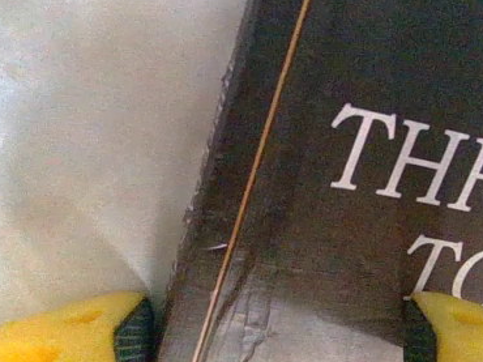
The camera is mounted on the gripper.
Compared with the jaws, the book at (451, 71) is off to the right.
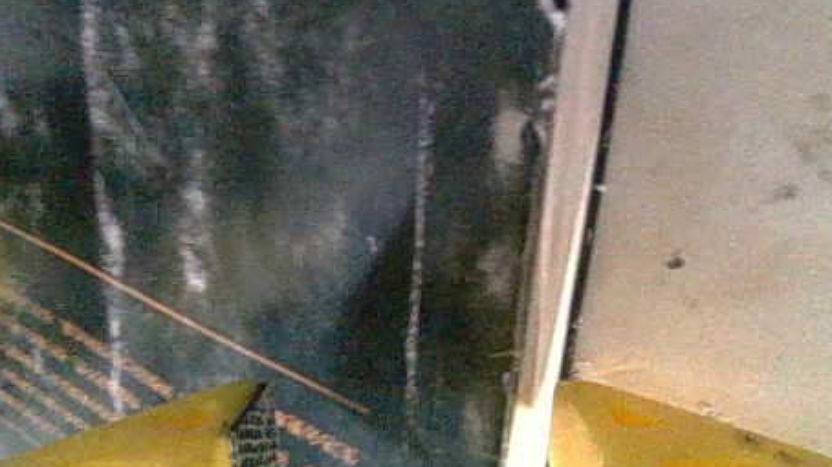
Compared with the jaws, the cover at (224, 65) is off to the left.
